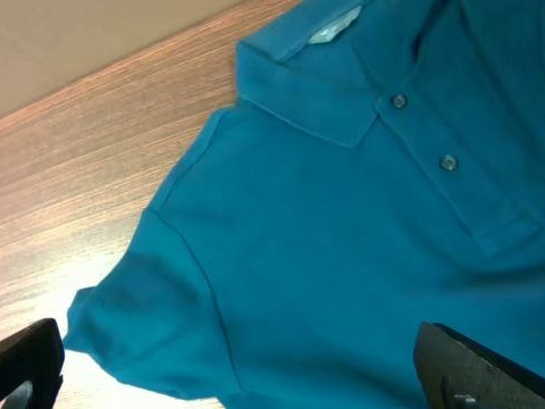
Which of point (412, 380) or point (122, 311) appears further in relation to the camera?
point (122, 311)

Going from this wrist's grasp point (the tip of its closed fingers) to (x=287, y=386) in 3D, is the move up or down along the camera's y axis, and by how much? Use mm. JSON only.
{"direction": "down", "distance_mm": 99}

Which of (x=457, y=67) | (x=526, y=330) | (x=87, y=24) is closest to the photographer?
(x=526, y=330)

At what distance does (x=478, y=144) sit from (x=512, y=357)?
0.474 feet

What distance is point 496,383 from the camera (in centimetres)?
7.0

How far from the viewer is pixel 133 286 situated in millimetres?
317

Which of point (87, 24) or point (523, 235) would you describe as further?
point (87, 24)

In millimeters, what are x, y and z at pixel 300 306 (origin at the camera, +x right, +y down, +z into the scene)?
(21, 78, 285)

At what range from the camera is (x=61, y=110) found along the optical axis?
400mm

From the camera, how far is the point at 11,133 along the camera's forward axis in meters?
0.415

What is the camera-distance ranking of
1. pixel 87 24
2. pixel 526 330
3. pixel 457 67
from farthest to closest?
pixel 87 24, pixel 457 67, pixel 526 330

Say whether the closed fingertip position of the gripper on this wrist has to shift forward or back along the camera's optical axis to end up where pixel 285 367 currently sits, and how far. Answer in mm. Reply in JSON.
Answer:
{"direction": "forward", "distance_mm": 180}

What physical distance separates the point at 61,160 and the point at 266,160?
0.232 metres

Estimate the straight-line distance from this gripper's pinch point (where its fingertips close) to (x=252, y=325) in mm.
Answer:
204

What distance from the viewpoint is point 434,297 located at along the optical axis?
263 mm

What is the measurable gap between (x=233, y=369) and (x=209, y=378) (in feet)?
0.068

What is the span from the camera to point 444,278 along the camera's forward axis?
0.264 m

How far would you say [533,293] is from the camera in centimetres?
24.9

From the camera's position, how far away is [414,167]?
0.941ft

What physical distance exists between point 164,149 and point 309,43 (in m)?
0.167

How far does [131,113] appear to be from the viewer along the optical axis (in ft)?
1.223

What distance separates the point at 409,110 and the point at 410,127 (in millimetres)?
14

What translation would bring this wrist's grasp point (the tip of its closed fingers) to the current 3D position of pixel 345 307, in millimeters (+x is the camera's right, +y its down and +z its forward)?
(61, 41, 182)

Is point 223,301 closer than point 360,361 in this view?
No

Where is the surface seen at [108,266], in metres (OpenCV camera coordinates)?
(-0.155, 0.059, 0.338)

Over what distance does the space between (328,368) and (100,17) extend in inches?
14.40

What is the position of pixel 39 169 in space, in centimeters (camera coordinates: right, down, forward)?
(-25.9, -3.8, 39.0)
